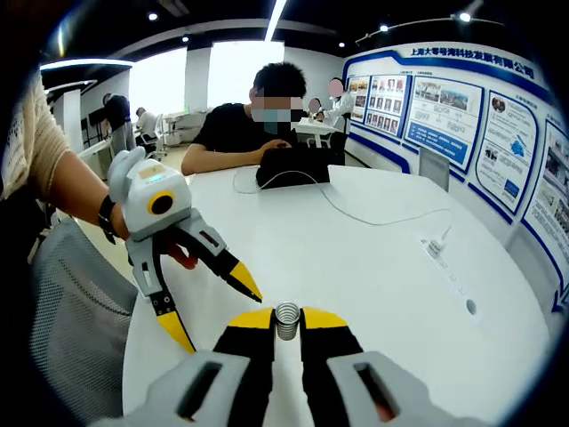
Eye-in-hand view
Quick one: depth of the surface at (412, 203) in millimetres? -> approx. 544 millimetres
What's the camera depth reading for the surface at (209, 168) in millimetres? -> approx. 587 millimetres
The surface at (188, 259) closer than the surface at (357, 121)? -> yes
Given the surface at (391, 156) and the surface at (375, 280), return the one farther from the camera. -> the surface at (391, 156)
